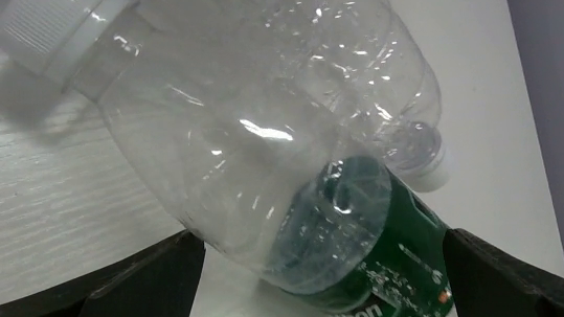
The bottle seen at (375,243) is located 2.1 cm from the end effector's fingertips.
